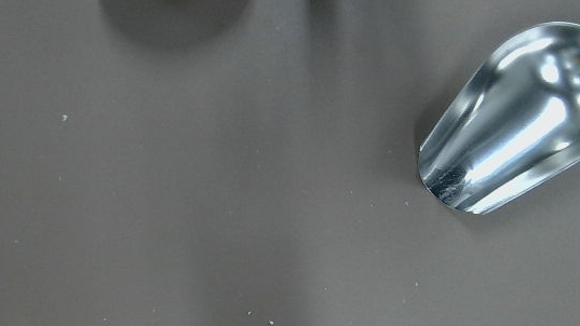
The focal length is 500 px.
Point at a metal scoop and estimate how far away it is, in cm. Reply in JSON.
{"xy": [539, 107], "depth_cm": 36.0}
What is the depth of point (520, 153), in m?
0.362
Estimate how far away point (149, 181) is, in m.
0.420
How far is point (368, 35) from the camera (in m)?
0.401
